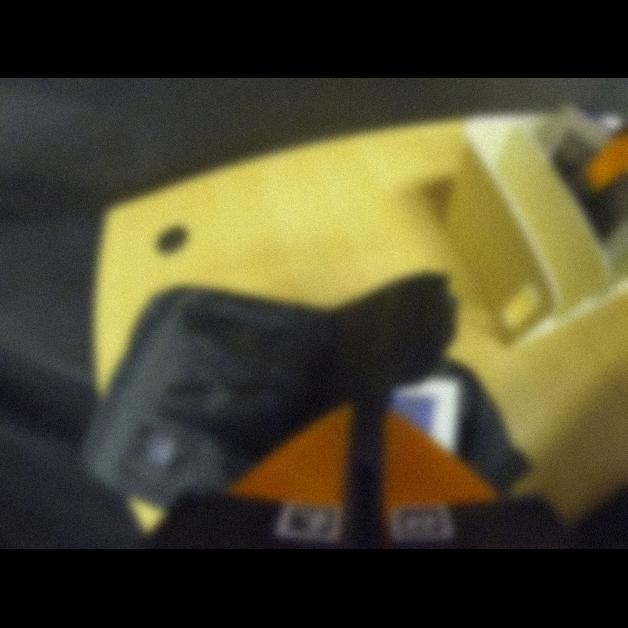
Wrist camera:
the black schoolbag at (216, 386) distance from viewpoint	35 cm
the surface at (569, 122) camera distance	24 cm
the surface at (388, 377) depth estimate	14 cm
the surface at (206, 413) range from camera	34 cm
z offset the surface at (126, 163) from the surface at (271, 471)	36 cm
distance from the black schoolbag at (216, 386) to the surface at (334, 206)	34 cm
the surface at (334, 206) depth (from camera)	49 cm
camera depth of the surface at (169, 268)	48 cm
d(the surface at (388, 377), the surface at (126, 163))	57 cm
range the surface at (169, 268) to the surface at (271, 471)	46 cm
